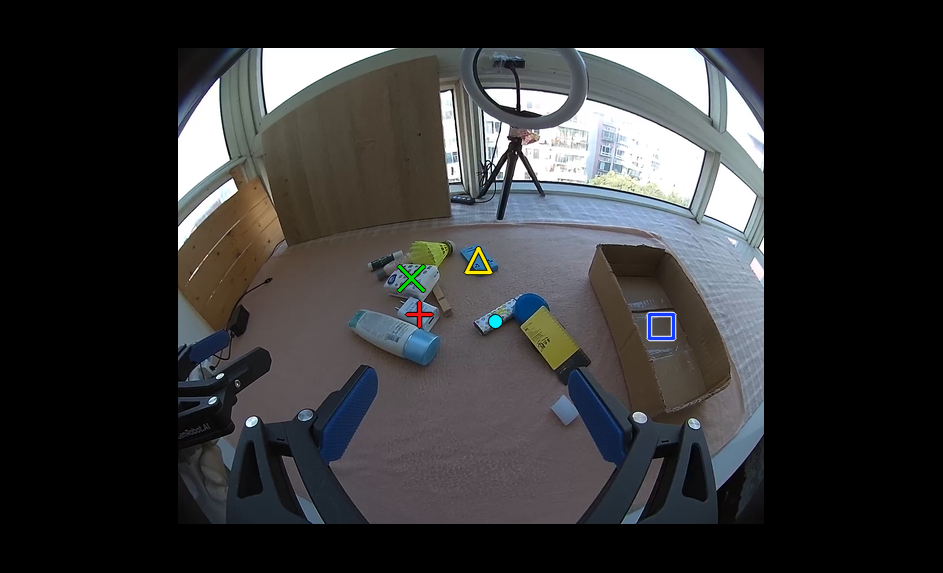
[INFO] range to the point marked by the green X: 32.0cm
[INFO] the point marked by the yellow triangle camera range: 37.7cm
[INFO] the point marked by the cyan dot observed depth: 29.2cm
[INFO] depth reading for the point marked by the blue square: 26.1cm
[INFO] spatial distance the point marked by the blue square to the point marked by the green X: 39.7cm
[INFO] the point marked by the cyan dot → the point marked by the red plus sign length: 10.0cm
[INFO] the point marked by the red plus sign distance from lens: 29.3cm
